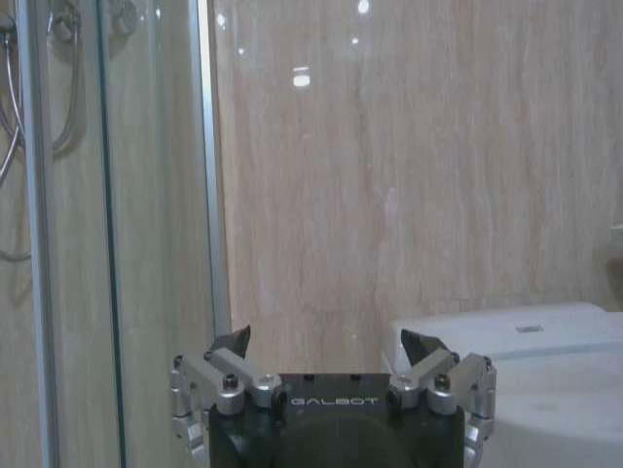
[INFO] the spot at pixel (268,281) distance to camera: 78.4cm.
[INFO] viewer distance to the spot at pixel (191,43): 75.0cm.
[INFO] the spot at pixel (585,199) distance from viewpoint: 77.5cm.
